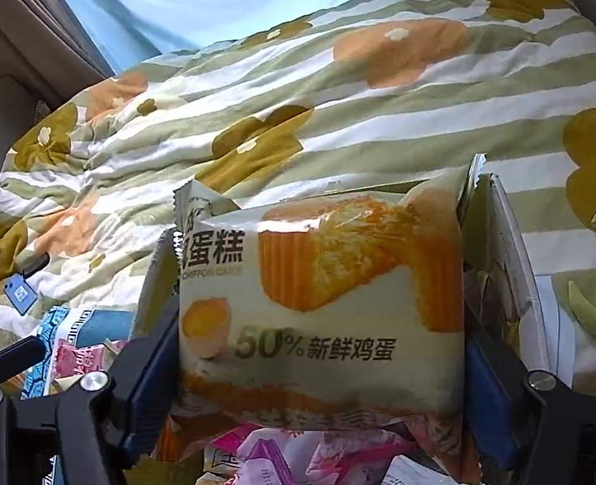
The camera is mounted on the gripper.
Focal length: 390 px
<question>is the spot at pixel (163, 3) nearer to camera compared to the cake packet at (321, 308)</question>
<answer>nope</answer>
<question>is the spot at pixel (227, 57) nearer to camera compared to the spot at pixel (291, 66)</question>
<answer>nope</answer>
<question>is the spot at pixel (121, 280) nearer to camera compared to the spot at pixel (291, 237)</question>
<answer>nope</answer>
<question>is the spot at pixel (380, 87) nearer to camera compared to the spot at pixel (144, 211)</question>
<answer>yep</answer>
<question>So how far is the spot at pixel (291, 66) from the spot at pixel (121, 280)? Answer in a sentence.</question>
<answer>A straight line from the spot at pixel (291, 66) to the spot at pixel (121, 280) would be 23.8 in long.</answer>
